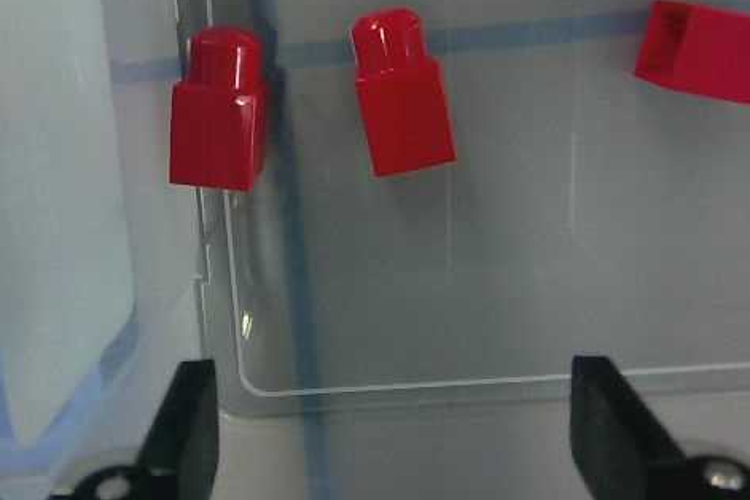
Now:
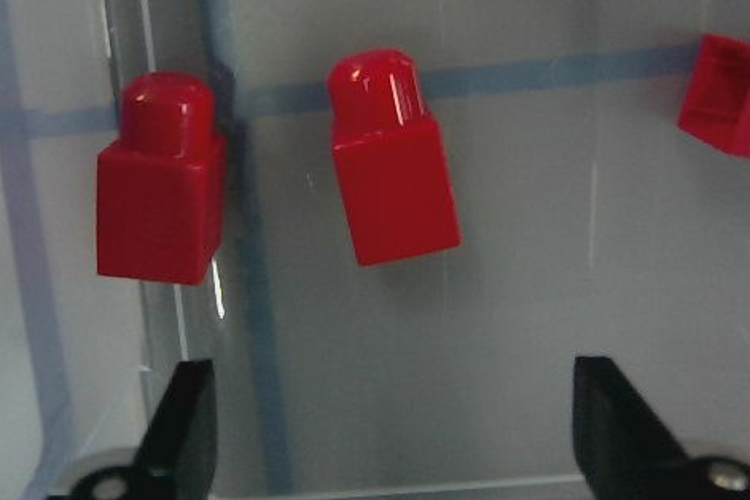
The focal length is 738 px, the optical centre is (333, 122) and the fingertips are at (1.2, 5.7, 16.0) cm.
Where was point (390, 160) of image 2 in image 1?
[401, 90]
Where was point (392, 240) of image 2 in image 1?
[401, 155]
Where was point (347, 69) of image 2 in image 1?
[367, 22]
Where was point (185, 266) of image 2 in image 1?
[238, 177]
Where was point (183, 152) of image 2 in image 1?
[238, 84]
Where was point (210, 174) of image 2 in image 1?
[259, 105]
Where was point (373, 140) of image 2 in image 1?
[387, 75]
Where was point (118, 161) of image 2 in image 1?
[188, 91]
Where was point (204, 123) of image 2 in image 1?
[254, 64]
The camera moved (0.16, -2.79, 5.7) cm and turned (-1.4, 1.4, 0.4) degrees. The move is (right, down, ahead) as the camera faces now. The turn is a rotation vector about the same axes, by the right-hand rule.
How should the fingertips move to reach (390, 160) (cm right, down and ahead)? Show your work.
Match in image 1: (401, 90)
Lens distortion: small
With the camera's turn undone = (401, 90) rotated by (1.4, -1.4, -0.4) degrees = (383, 72)
Shift in y = 72 - 160 = -88 px
Pixels from centre = 72 - 122 = -50 px
Depth = (focal length × move down - pixels from centre × move ahead) / shift = (738 × (-2.79) - (-50) × 5.7) / (-88) = (-2059.02 - (-285)) / (-88) = -1774.02 / (-88) = 20.2 cm
Right of the camera = (x - centre x) × depth / focal length = (390 - 333) × 20.2 / 738 = 1.6 cm
Down from the camera = (y - centre y) × depth / focal length = (160 - 122) × 20.2 / 738 = 1.0 cm
Offset = (right, down, depth) - fingertips = (1.6, 1.0, 20.2) - (1.2, 5.7, 16.0) = (0.4, -4.7, 4.2) cm
Between the fingers? no
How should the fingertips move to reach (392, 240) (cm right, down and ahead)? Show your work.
Match in image 1: (401, 155)
Lens distortion: small
With the camera's turn undone = (401, 155) rotated by (1.4, -1.4, -0.4) degrees = (383, 136)
Shift in y = 136 - 240 = -104 px
Pixels from centre = 136 - 122 = 14 px
Depth = (focal length × move down - pixels from centre × move ahead) / shift = (738 × (-2.79) - 14 × 5.7) / (-104) = (-2059.02 - 79.8) / (-104) = -2138.82 / (-104) = 20.6 cm
Right of the camera = (x - centre x) × depth / focal length = (392 - 333) × 20.6 / 738 = 1.6 cm
Down from the camera = (y - centre y) × depth / focal length = (240 - 122) × 20.6 / 738 = 3.3 cm
Offset = (right, down, depth) - fingertips = (1.6, 3.3, 20.6) - (1.2, 5.7, 16.0) = (0.4, -2.4, 4.6) cm
Between the fingers? no
